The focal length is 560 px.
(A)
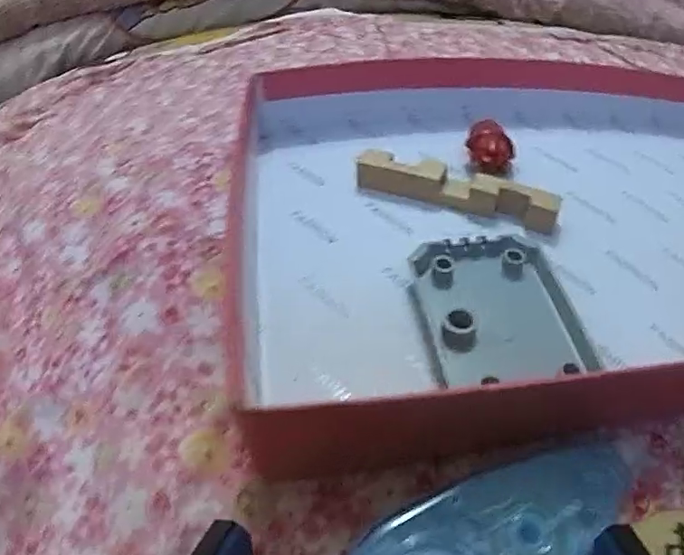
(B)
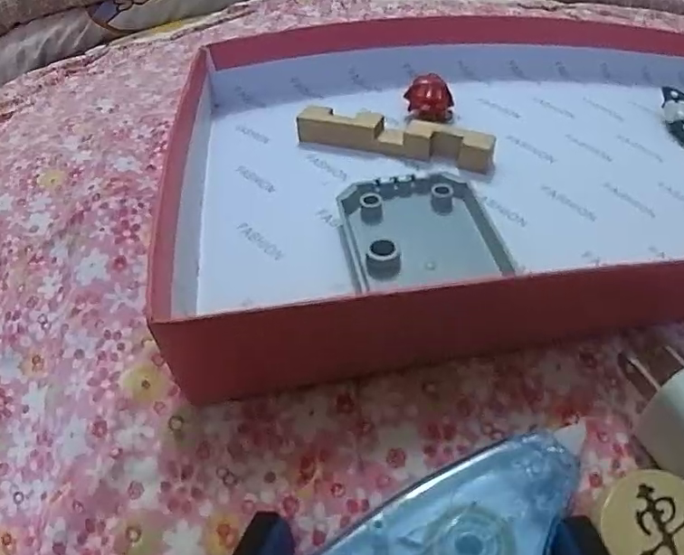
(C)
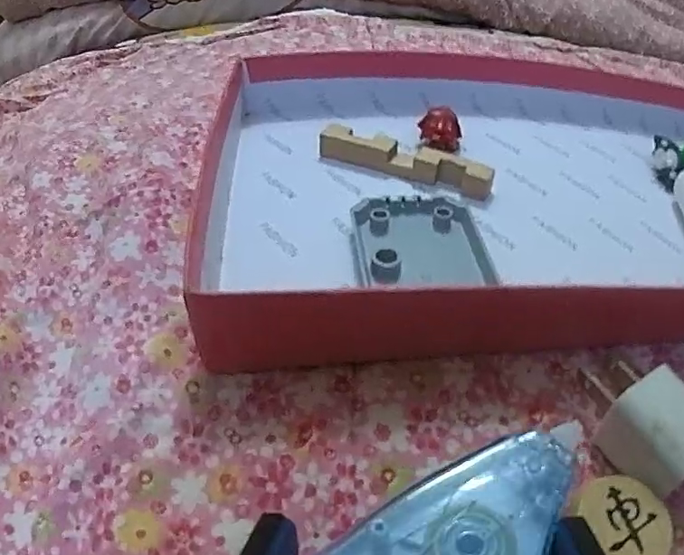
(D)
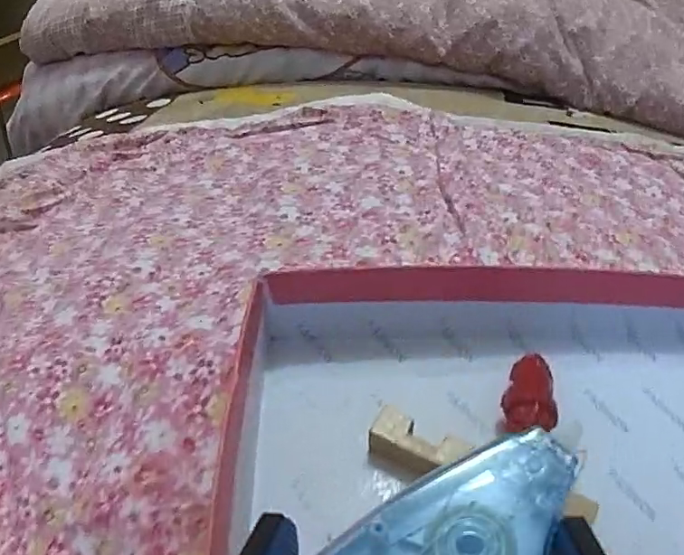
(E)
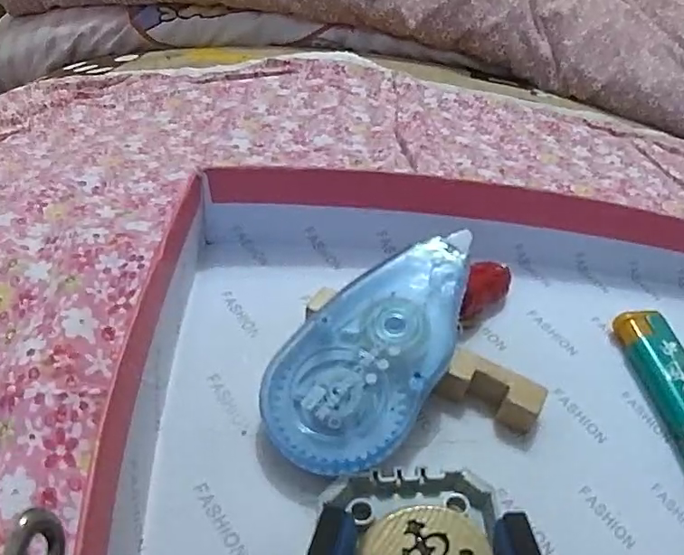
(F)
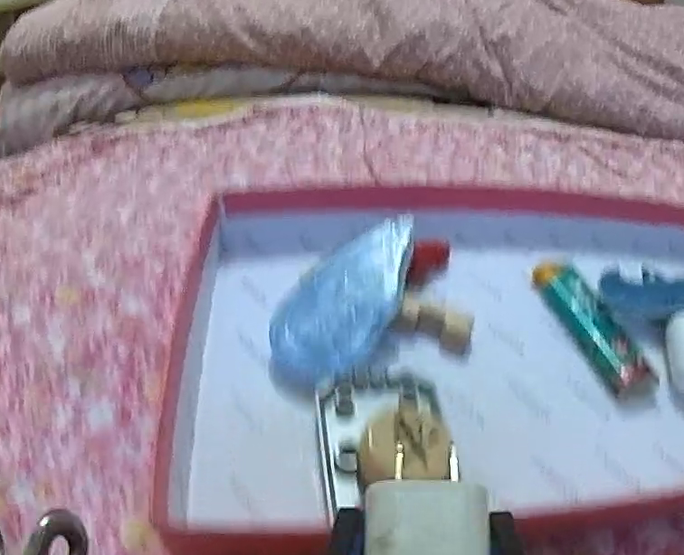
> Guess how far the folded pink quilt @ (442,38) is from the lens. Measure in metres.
Around 0.687 metres.
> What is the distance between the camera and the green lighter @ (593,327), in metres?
Around 0.222 metres.
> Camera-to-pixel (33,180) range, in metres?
Around 0.417 metres.
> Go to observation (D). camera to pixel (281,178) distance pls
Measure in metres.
Around 0.357 metres.
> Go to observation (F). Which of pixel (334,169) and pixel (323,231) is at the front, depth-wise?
Pixel (323,231).
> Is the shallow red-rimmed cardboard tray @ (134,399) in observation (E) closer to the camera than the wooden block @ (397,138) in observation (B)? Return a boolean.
True
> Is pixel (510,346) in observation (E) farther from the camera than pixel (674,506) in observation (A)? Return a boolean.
True
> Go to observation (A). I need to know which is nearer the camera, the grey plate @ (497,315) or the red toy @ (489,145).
The grey plate.
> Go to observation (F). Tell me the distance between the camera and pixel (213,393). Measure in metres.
Around 0.206 metres.
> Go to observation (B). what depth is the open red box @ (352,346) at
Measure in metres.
Around 0.129 metres.
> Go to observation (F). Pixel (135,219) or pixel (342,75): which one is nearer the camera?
Pixel (135,219).
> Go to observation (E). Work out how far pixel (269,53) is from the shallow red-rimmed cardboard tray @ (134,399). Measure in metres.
Around 0.563 metres.
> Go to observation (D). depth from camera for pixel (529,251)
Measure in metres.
Around 0.276 metres.
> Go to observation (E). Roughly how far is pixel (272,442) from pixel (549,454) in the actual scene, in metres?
Around 0.080 metres.
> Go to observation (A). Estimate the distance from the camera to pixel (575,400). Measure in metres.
Around 0.117 metres.
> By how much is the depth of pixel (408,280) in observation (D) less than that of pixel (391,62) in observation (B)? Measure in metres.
0.053 metres.
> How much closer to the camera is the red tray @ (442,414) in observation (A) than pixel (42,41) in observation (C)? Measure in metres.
0.581 metres.
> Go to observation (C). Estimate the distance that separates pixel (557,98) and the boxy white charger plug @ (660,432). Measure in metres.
Around 0.221 metres.
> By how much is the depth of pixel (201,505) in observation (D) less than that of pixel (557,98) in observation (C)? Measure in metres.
0.126 metres.
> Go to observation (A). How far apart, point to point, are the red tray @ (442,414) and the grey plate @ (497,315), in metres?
Around 0.054 metres.
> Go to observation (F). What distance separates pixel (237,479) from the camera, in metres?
Around 0.177 metres.
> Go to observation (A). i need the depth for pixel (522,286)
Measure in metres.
Around 0.166 metres.
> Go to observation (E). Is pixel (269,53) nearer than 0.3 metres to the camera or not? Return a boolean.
False
